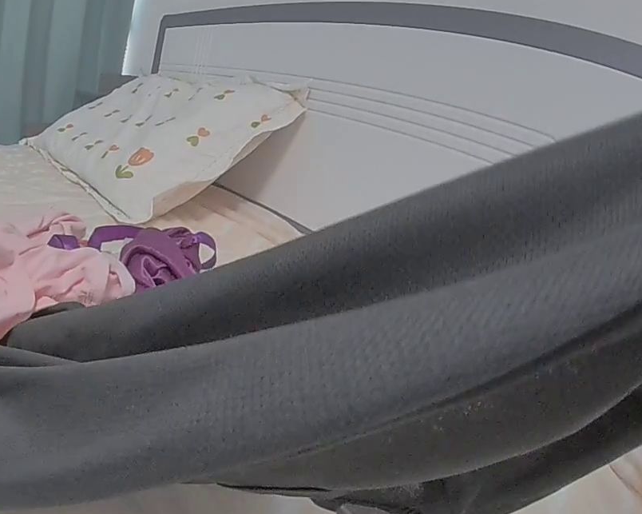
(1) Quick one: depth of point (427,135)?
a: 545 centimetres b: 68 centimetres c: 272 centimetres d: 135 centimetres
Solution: b
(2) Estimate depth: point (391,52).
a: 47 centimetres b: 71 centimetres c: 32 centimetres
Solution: b
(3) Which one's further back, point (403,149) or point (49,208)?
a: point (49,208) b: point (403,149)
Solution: b
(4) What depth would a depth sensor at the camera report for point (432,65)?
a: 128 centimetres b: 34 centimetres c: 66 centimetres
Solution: c
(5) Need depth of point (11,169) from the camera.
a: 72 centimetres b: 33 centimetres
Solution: a
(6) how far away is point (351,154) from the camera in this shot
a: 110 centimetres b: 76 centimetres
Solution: b
